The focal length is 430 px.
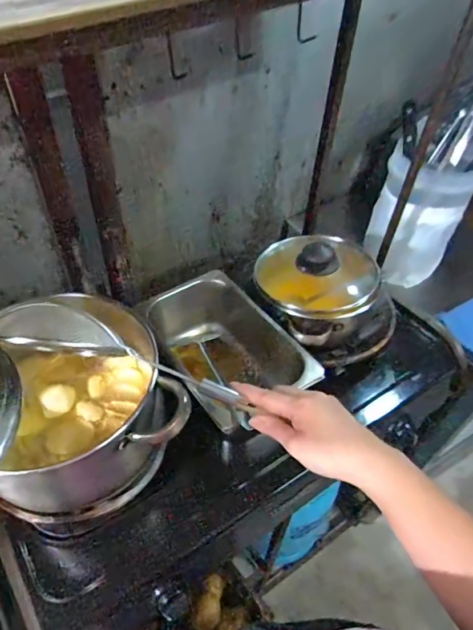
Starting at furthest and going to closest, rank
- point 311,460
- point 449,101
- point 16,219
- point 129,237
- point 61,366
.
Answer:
point 449,101
point 129,237
point 16,219
point 61,366
point 311,460

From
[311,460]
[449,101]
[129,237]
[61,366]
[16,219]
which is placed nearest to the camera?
[311,460]

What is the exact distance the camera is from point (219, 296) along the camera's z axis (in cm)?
69.5

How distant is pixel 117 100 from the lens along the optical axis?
2.175 feet

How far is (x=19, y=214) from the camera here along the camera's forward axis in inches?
25.89

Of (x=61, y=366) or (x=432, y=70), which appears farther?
(x=432, y=70)

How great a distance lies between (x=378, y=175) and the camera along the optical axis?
1.008m

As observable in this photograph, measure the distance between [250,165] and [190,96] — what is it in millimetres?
229

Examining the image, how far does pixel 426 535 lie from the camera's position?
13.89 inches

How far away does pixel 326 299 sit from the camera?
727 millimetres

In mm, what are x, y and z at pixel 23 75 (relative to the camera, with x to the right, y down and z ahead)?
(-269, -297, 564)

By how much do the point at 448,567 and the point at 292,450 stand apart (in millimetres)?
153

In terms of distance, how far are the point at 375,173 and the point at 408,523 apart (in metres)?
0.826

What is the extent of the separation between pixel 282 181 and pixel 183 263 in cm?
28.7

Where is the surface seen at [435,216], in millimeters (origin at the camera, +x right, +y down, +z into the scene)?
(361, -173, 863)

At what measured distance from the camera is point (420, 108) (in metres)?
0.893

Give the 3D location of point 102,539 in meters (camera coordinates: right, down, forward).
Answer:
(-0.209, 0.350, 0.613)

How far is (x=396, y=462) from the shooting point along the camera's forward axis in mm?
379

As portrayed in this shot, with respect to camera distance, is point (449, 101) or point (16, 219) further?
point (449, 101)

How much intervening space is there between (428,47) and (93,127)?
593 millimetres

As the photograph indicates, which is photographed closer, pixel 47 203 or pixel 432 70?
pixel 47 203

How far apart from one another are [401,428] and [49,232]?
639 mm

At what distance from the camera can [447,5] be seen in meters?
0.790
